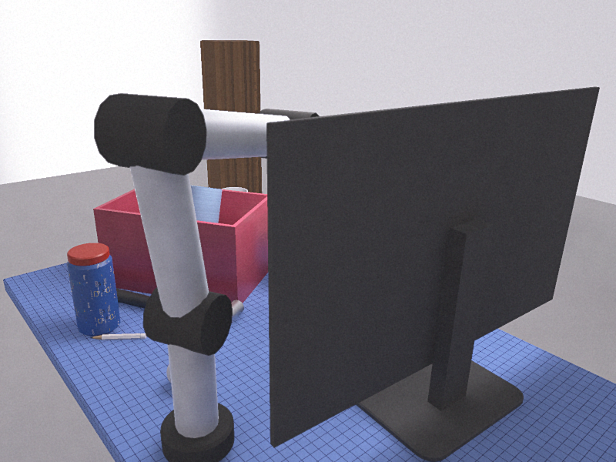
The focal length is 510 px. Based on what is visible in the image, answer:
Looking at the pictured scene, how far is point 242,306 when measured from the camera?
0.965 metres

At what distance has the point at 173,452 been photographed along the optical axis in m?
0.627

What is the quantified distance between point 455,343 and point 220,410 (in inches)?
12.82

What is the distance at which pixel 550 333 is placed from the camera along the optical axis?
2.629 meters

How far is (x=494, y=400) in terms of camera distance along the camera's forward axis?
2.452 ft

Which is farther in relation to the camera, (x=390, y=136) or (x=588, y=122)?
(x=588, y=122)

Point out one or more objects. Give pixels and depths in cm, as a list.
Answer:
- jar (93, 289): 86.0 cm
- monitor (413, 257): 61.9 cm
- pencil (121, 336): 88.5 cm

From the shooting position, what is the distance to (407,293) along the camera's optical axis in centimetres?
63.4

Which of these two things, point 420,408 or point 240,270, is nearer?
point 420,408

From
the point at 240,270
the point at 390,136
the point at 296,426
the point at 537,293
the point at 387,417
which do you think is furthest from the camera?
the point at 240,270

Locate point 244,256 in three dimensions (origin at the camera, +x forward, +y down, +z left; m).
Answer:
(0.991, 0.048, 0.122)

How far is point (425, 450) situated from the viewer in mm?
657

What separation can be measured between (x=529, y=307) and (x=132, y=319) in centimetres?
69.9

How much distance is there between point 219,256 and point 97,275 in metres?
0.215

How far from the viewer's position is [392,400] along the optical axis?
2.443 ft

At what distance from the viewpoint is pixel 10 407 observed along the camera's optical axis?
6.752 feet

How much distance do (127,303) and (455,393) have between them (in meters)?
0.621

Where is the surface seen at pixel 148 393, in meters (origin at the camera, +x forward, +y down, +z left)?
(0.762, 0.241, 0.237)
